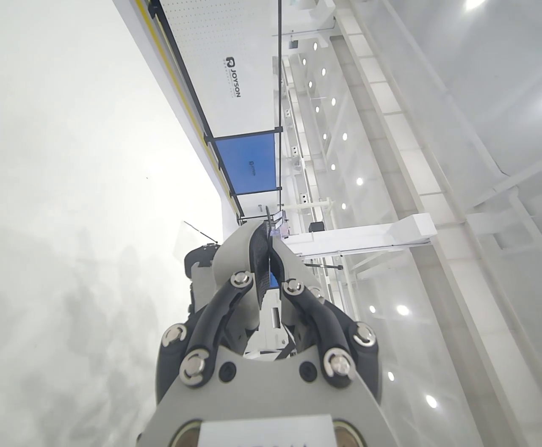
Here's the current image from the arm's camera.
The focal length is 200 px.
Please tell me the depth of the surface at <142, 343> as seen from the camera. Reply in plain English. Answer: From where the picture was taken, the surface at <142, 343> is about 252 millimeters away.
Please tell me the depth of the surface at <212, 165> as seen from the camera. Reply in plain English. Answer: From where the picture was taken, the surface at <212, 165> is about 2620 millimeters away.
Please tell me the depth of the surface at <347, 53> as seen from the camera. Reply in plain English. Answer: From where the picture was taken, the surface at <347, 53> is about 4681 millimeters away.
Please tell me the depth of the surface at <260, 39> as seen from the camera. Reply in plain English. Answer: From where the picture was taken, the surface at <260, 39> is about 1615 millimeters away.
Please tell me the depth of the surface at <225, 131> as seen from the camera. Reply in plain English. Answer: From where the picture was taken, the surface at <225, 131> is about 2356 millimeters away.
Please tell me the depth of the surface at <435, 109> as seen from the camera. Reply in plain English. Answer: From where the picture was taken, the surface at <435, 109> is about 3029 millimeters away.
